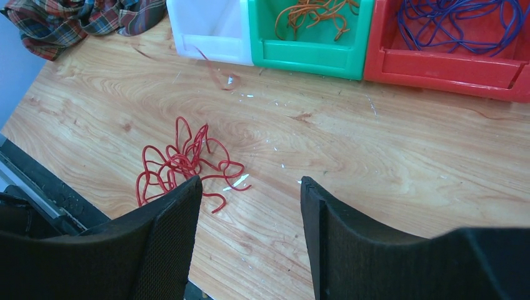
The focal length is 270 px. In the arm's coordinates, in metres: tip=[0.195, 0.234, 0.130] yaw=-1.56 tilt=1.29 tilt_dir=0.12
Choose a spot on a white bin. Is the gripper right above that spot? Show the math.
White bin: pixel (210, 28)
Spot straight below the gripper: (305, 216)
Offset right in the image: about -0.116 m
Offset up in the image: about 0.268 m
Image right, in the arm's axes = (cos(yaw), sin(yaw)) = (cos(-1.56), sin(-1.56)) = (0.011, -1.000)
Image up, in the arm's axes = (-sin(yaw), cos(yaw)) = (1.000, 0.011)
Move = offset right * image right + offset up * image up = -0.116 * (0.011, -1.000) + 0.268 * (1.000, 0.011) = (0.267, 0.119) m
Target = tip + move = (0.195, 0.234) + (0.267, 0.119) = (0.462, 0.353) m
Distance to move = sqrt(0.267^2 + 0.119^2) = 0.292 m
Lined up (within 0.02 m)? 0.292 >= 0.02, so no
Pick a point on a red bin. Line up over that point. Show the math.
Red bin: pixel (462, 72)
Spot straight below the gripper: (305, 216)
Offset right in the image: about 0.140 m
Offset up in the image: about 0.094 m
Image right, in the arm's axes = (cos(yaw), sin(yaw)) = (cos(-1.56), sin(-1.56)) = (0.011, -1.000)
Image up, in the arm's axes = (-sin(yaw), cos(yaw)) = (1.000, 0.011)
Move = offset right * image right + offset up * image up = 0.140 * (0.011, -1.000) + 0.094 * (1.000, 0.011) = (0.096, -0.139) m
Target = tip + move = (0.195, 0.234) + (0.096, -0.139) = (0.291, 0.095) m
Distance to move = sqrt(0.096^2 + (-0.139)^2) = 0.169 m
Lined up already (within 0.02 m)? 0.169 >= 0.02, so no
